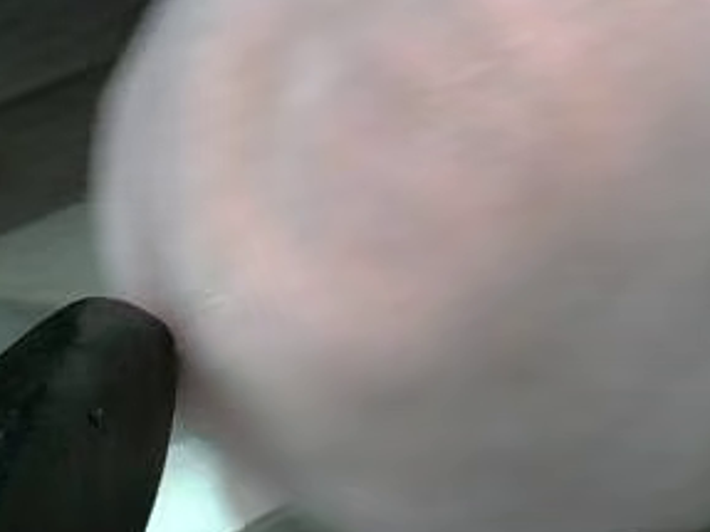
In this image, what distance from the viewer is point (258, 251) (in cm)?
8.7

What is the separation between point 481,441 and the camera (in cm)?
8.9

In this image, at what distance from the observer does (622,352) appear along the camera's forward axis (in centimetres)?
8.5

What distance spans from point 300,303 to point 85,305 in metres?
0.021

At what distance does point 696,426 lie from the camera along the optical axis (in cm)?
9.2

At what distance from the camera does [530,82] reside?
3.07 inches

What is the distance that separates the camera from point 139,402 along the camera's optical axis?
0.089m

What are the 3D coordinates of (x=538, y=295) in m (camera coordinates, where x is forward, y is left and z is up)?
(0.082, -0.015, -0.002)

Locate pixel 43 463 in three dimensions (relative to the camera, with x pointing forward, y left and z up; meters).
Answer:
(0.072, 0.022, -0.014)

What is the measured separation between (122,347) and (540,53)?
43 mm

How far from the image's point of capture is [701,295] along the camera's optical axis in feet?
0.276

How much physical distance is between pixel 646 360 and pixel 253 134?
0.128 ft

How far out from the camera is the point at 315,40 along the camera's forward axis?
8.5 cm

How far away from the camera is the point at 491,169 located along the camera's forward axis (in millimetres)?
79

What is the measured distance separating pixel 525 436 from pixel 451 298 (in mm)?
16

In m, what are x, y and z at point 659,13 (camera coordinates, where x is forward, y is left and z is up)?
(0.078, -0.024, 0.020)
